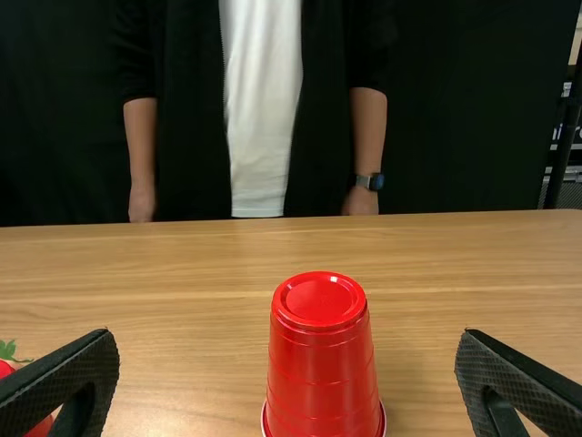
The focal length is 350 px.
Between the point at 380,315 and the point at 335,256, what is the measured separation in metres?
0.14

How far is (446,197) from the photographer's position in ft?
2.96

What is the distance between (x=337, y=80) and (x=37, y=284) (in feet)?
1.86

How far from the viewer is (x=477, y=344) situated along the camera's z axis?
0.08 m

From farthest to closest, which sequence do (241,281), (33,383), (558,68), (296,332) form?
(558,68)
(241,281)
(296,332)
(33,383)

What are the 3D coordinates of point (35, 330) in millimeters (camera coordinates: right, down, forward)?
(-285, 125, 398)

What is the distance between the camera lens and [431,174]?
87.1 cm

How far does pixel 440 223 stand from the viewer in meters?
0.58

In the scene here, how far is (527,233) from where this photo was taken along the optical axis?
0.53 meters

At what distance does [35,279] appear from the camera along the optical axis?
1.641 feet

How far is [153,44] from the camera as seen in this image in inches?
25.80

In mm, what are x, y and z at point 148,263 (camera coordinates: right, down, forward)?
(-202, 64, 521)

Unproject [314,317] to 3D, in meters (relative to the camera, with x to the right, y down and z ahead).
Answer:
(0.018, 0.059, 0.214)

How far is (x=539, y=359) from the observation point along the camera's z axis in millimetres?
314

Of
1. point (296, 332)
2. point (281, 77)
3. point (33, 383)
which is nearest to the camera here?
point (33, 383)

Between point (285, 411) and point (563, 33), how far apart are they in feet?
3.11

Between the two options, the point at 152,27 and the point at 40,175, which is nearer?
the point at 152,27

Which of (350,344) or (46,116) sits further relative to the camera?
(46,116)

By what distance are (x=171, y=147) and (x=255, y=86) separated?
0.629ft

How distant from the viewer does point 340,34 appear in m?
0.60

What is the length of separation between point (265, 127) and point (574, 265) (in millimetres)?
498

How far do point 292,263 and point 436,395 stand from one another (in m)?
0.25

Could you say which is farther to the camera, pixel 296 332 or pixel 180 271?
pixel 180 271
